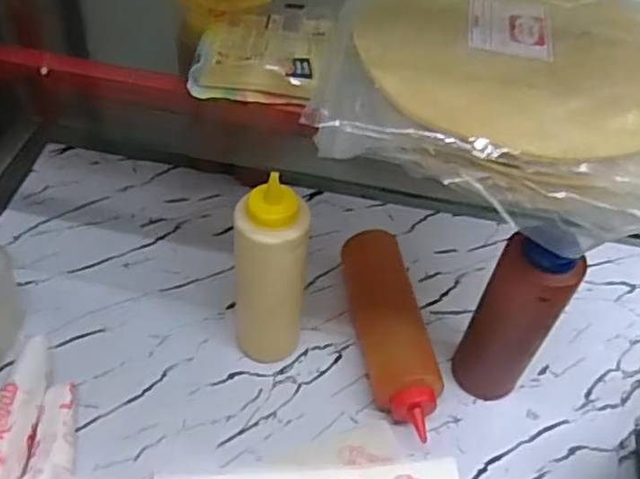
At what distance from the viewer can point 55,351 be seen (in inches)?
22.56

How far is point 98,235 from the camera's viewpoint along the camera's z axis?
68.5 cm

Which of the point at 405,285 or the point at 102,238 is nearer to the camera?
the point at 405,285

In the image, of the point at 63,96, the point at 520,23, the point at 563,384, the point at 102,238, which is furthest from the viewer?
the point at 63,96

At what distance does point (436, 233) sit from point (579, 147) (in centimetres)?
36.9

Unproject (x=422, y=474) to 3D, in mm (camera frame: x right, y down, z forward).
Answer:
(83, 192, 530)

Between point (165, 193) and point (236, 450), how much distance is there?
326 mm

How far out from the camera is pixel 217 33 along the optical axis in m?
0.471

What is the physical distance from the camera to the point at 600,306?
0.669 meters

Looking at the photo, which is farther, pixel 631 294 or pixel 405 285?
pixel 631 294

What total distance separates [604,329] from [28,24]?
692mm

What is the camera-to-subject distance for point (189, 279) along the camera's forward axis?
0.659m

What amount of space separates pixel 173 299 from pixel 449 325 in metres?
0.273

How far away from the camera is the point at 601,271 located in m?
0.700

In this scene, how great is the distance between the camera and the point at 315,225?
2.342 feet

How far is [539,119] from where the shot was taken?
14.78 inches

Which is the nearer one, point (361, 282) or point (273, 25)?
point (273, 25)

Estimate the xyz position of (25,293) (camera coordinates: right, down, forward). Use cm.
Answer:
(-28.6, 5.3, 61.4)

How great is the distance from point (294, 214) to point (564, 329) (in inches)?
12.60

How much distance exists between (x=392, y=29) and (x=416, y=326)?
0.913 feet

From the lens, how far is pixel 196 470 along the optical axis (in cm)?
52.2

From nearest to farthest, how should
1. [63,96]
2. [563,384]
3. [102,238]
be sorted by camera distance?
[563,384] → [102,238] → [63,96]

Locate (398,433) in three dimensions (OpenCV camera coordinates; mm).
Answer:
(67, 168, 562)
